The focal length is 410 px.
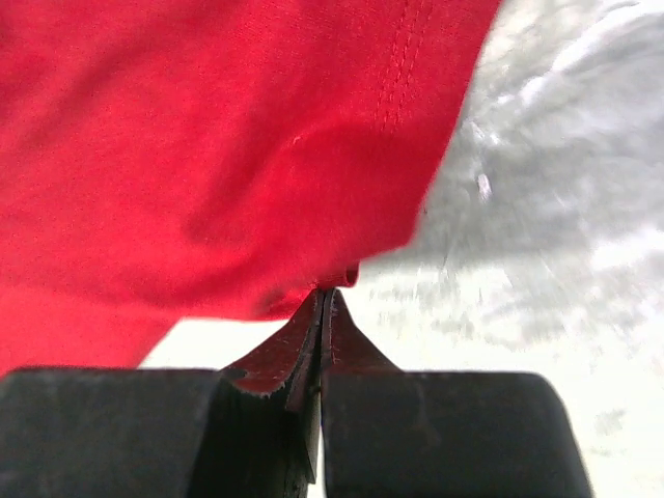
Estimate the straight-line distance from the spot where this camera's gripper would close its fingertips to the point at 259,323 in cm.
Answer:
4.9

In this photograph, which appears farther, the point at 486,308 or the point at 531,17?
the point at 486,308

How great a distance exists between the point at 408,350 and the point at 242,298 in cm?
7.7

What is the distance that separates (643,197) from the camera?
0.129 m

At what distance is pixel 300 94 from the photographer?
123mm

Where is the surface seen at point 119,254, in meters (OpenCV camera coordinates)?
(-0.087, 0.003, 0.159)

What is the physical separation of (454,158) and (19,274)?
179mm

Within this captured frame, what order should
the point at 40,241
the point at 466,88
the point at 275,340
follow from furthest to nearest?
the point at 40,241, the point at 466,88, the point at 275,340

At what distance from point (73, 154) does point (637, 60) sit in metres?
0.177

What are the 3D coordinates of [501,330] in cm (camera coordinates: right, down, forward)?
(6.6, 3.4, 16.7)

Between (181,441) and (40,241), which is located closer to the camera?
(181,441)

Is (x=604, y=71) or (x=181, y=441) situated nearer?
(x=181, y=441)

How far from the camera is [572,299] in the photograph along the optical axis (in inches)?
6.05

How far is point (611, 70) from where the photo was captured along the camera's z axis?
11.1cm

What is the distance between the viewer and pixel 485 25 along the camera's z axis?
109 millimetres

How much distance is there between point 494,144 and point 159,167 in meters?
0.112

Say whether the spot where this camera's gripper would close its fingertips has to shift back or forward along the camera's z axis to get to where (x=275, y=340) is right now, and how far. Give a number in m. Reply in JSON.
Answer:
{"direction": "back", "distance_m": 0.055}

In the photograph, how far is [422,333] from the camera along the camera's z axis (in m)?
0.175

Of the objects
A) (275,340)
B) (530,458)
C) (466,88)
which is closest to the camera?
(530,458)

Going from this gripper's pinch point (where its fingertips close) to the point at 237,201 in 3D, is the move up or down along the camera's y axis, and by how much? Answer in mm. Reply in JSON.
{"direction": "up", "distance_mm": 34}

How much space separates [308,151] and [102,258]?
9.6 centimetres

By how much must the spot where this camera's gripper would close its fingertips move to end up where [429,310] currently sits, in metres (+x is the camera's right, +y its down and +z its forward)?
(0.042, 0.008, 0.019)

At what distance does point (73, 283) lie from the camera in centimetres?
16.7

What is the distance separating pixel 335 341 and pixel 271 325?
0.318ft

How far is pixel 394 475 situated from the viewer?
0.029m

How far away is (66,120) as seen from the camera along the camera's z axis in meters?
0.134

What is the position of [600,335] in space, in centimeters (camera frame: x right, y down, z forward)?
(10.3, 3.5, 16.1)
